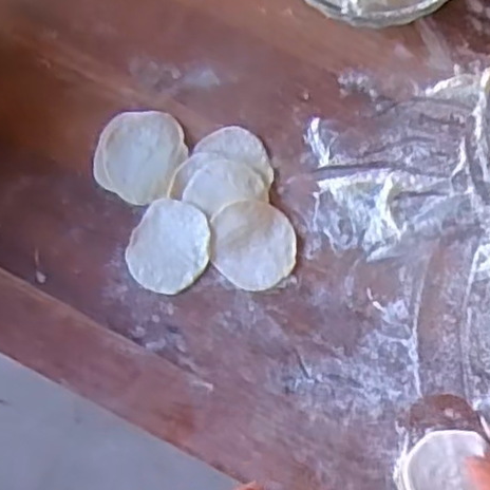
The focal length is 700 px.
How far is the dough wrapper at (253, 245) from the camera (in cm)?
50.4
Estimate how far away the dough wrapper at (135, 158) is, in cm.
51.7
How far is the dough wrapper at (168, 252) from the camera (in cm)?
51.1
